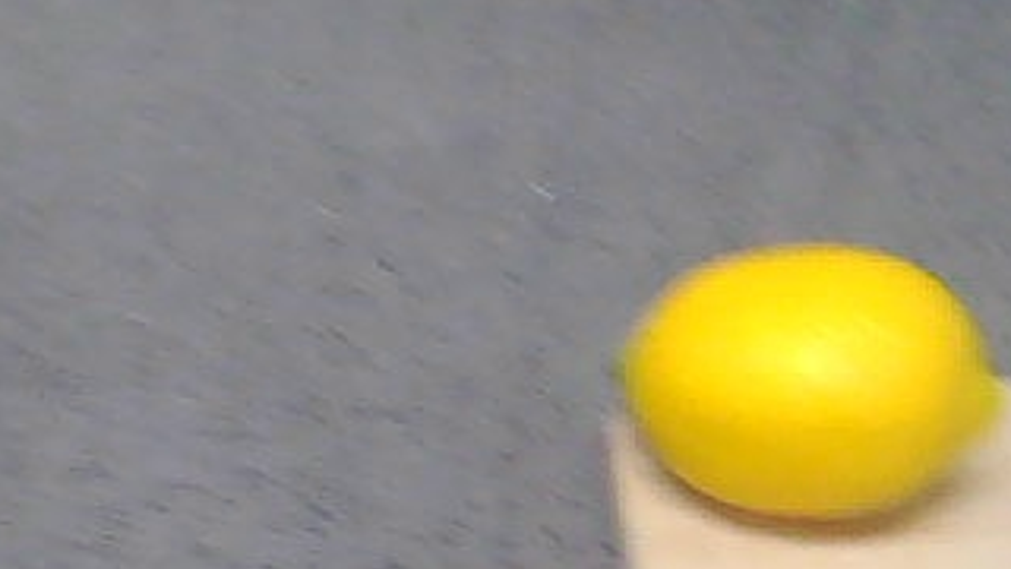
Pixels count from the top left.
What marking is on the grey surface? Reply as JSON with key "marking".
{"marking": "short, faint streaks"}
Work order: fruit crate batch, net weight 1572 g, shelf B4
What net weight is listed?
1572 g
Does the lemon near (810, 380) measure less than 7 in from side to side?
Yep.
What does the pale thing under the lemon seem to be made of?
Possibly wood or cardboard
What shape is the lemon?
It is a rounded oval with slightly pointed ends.
